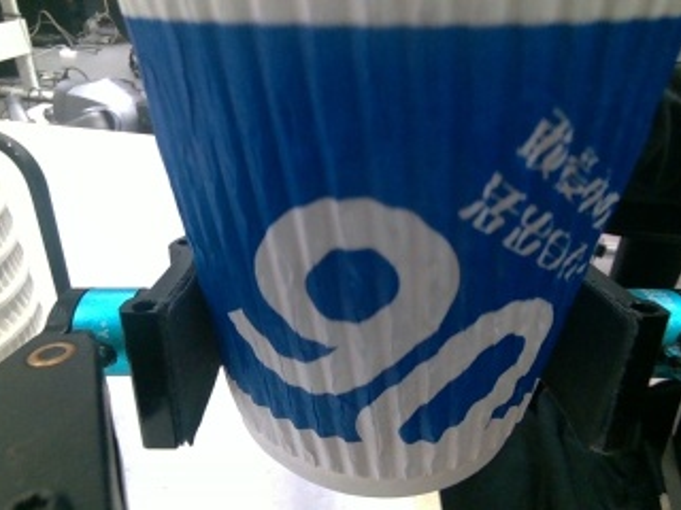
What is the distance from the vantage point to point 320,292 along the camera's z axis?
0.204 ft

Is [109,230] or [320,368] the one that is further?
[109,230]

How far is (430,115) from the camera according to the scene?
0.047 metres

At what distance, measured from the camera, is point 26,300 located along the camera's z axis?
17.1 cm

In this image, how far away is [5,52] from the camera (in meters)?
2.073

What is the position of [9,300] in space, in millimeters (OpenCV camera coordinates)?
(-117, 16, 160)

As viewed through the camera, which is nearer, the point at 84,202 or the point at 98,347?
the point at 98,347

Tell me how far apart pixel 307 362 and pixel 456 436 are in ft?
0.097

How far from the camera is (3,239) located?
0.155 m

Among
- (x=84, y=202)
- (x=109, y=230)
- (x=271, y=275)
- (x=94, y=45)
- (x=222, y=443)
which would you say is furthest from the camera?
(x=94, y=45)

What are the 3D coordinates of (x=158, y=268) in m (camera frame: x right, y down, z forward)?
(-0.127, 0.010, 0.318)

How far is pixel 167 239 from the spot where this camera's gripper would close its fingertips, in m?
0.275

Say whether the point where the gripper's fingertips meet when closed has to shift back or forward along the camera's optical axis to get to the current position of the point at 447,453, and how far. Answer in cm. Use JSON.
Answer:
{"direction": "back", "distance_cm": 3.4}

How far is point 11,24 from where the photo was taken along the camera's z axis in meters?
2.084

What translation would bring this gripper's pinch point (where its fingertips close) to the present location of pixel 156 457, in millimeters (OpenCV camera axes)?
(-91, 85, 93)

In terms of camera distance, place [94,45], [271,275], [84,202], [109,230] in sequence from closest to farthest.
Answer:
[271,275], [109,230], [84,202], [94,45]

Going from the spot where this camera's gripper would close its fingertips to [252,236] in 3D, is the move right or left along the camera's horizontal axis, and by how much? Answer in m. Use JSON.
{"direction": "left", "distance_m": 0.019}

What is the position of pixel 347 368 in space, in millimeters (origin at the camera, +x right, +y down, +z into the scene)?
(1, 17, 68)

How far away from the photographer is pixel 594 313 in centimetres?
7.4

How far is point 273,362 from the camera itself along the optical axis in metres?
0.072

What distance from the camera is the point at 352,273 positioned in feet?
0.195

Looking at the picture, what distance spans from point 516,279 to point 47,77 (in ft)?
10.138

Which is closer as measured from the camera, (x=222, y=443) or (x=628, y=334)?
(x=628, y=334)

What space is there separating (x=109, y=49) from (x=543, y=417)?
369.0 cm

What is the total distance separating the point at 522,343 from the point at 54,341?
2.81 inches

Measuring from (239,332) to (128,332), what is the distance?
0.017 metres
